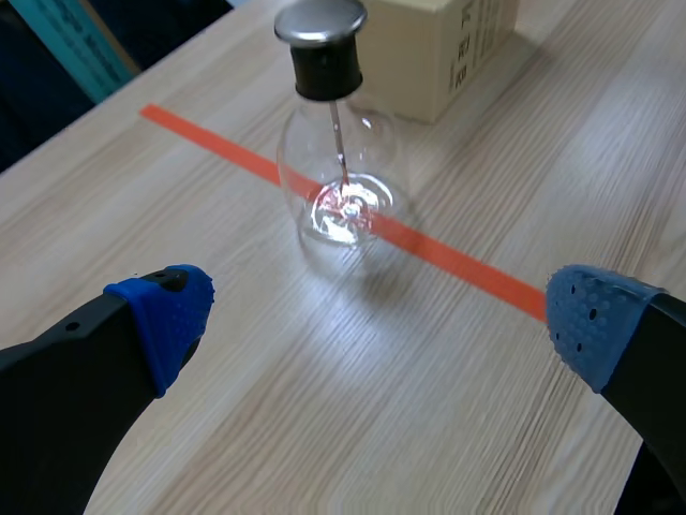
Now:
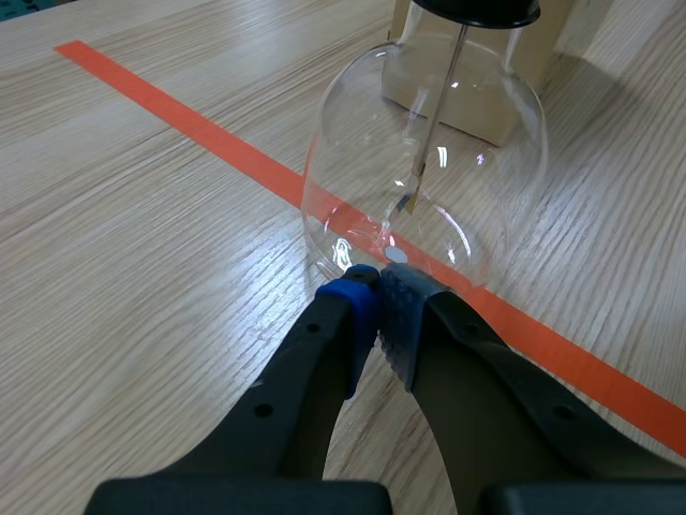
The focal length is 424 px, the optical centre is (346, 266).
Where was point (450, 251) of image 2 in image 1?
[385, 205]
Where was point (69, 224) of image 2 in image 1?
[168, 223]
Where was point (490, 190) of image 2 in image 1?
[418, 159]
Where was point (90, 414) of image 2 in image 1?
hidden
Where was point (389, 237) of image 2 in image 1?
[345, 201]
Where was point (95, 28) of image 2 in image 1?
[160, 91]
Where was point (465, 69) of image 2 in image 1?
[333, 118]
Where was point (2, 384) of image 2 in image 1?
hidden
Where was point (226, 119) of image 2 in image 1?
[250, 140]
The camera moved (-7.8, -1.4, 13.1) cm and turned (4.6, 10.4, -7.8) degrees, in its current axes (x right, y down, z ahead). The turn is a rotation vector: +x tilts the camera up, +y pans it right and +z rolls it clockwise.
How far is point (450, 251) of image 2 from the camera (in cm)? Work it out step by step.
In image 1: (385, 205)
Lens distortion: small
With the camera's turn undone = (385, 205) rotated by (-4.6, -10.4, 7.8) degrees = (314, 240)
Shift in x = 314 - 450 = -136 px
Pixels from centre = 314 - 346 = -32 px
Depth = (focal length × move right - pixels from centre × move ahead) / shift = (424 × (-7.8) - (-32) × 13.1) / (-136) = (-3307.2 - (-419.2)) / (-136) = -2888 / (-136) = 21.2 cm
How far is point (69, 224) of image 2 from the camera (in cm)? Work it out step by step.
In image 1: (168, 223)
Lens distortion: small
With the camera's turn undone = (168, 223) rotated by (-4.6, -10.4, 7.8) degrees = (77, 223)
Shift in x = 77 - 69 = 8 px, too small to triangulate
Depth ≈ 20.4 cm
